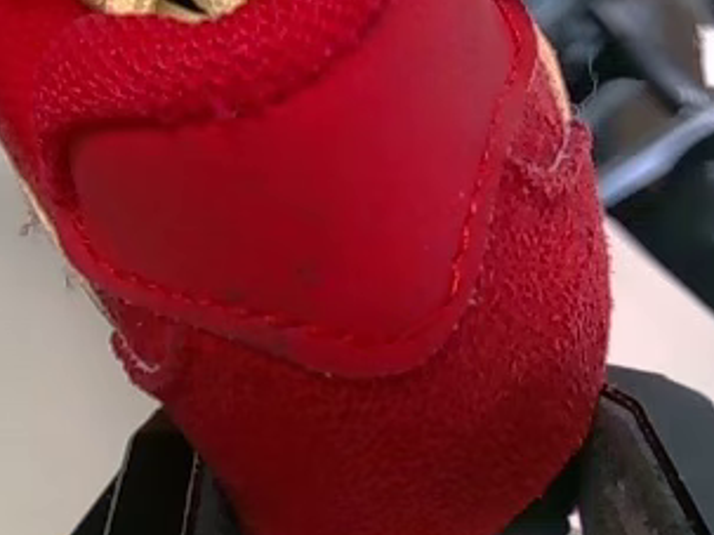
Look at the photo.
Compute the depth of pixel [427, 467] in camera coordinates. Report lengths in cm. 7.8 cm
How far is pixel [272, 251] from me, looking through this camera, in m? 0.064 m
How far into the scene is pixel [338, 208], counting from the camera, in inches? 2.5 in
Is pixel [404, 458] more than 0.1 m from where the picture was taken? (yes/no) no
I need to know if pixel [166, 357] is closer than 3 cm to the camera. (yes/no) no
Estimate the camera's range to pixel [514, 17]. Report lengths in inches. 2.9 in
